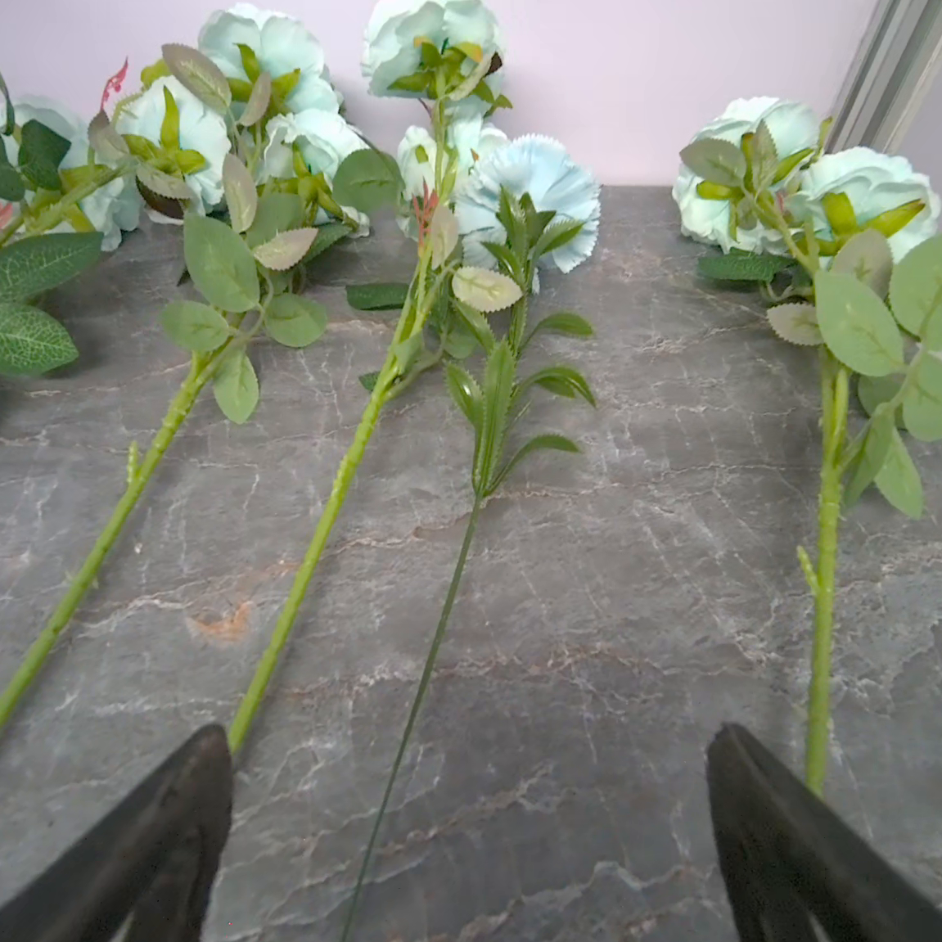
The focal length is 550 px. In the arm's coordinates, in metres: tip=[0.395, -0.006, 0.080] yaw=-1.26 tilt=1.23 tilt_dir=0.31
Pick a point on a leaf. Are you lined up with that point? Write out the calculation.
Leaf: at (22, 344)
Going straight down, the gripper lands at: (468, 851)
Gap right in the picture ≈ -0.197 m
Gap up in the picture ≈ 0.169 m
Picture right, in the arm's axes = (cos(yaw), sin(yaw)) = (cos(-1.26), sin(-1.26)) = (0.306, -0.952)
Picture up, in the arm's axes = (-sin(yaw), cos(yaw)) = (0.952, 0.306)
Move = gap right * picture right + gap up * picture up = -0.197 * (0.306, -0.952) + 0.169 * (0.952, 0.306) = (0.101, 0.239) m
Target = tip + move = (0.395, -0.006) + (0.101, 0.239) = (0.496, 0.233) m
Length of the move = sqrt(0.101^2 + 0.239^2) = 0.259 m
Lined up (within 0.02 m)? 0.259 >= 0.02, so no
